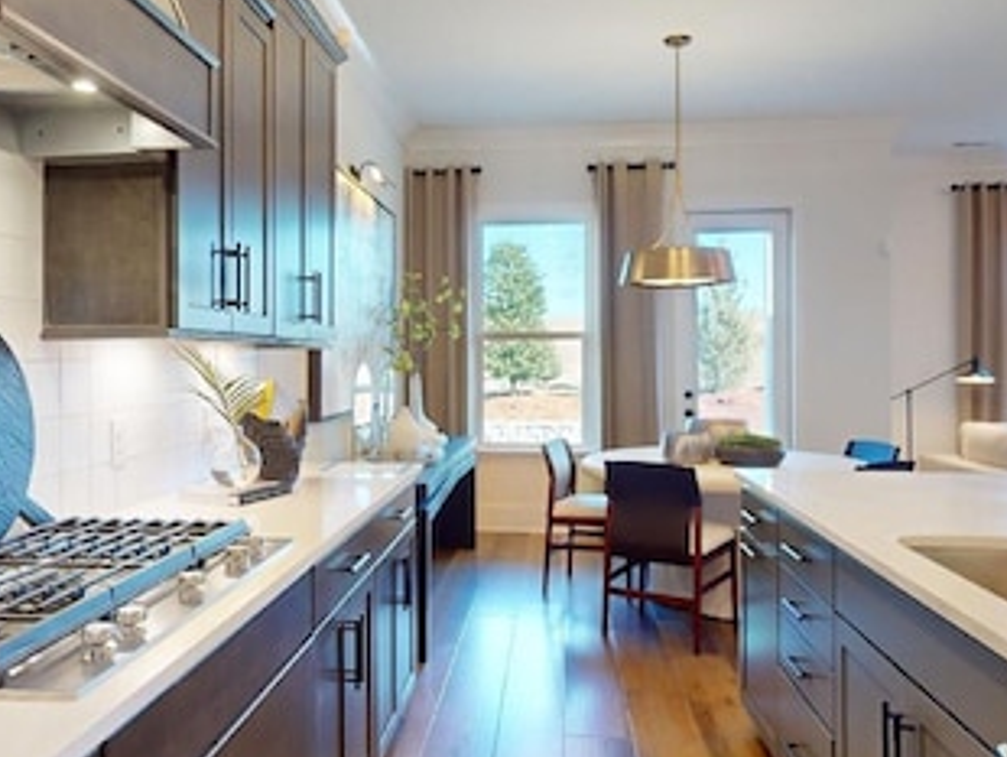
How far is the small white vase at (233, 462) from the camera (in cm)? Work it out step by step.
Edge pixels: (236, 425), (236, 491)
Actual size ≈ 19.4 cm
Size in the image = 491 − 425 = 66 px
Focal length ≈ 850 px
Depth = focal length × actual size ÷ size in the image = 850 × 19.4 ÷ 66 = 249.8 cm
